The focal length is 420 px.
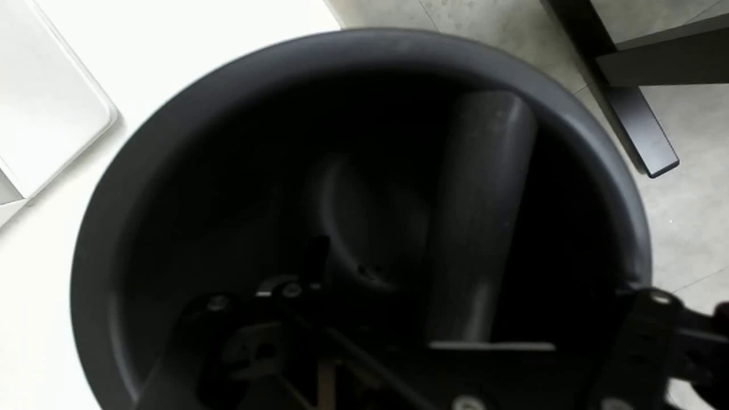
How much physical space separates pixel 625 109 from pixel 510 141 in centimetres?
108.1

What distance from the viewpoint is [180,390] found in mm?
79

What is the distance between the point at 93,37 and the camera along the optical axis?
27.4 centimetres

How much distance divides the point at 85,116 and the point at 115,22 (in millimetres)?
64

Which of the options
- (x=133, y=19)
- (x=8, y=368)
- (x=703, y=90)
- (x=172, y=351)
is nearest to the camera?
(x=172, y=351)

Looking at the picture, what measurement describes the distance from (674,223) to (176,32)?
1.26 m

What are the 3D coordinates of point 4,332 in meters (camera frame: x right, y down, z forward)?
(-0.313, 0.108, 0.362)

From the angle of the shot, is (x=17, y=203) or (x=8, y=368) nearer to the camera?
(x=17, y=203)

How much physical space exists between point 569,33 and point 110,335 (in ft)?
3.71

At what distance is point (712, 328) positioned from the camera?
112mm

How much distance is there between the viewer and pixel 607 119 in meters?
1.06

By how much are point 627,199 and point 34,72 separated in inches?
13.45

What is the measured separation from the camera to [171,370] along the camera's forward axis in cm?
8.4

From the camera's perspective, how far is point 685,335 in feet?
0.34

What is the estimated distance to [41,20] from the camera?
0.27 meters

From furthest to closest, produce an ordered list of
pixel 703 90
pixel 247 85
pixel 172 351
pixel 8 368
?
pixel 703 90
pixel 8 368
pixel 247 85
pixel 172 351

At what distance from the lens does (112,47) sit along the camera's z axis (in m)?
0.27

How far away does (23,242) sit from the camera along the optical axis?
1.086 ft

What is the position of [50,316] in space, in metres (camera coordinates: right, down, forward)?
(-0.263, 0.091, 0.348)

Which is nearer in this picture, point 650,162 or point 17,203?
point 17,203

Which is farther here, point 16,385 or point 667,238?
point 667,238

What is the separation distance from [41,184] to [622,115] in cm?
113.1

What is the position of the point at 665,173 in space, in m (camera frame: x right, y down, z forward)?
(0.767, -0.085, 1.075)
